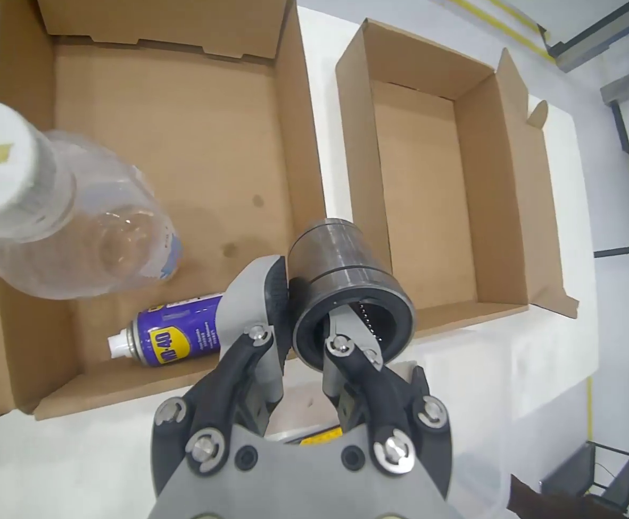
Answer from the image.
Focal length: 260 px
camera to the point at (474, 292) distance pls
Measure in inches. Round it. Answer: Roughly 15 inches from the viewpoint.
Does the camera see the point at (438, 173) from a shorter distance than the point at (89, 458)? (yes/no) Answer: no
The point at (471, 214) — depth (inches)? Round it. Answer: 15 inches, roughly.
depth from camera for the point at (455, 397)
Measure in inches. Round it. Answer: Its depth is about 14 inches.
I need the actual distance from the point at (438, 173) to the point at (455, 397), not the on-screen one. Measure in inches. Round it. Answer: Around 12 inches, point to point.
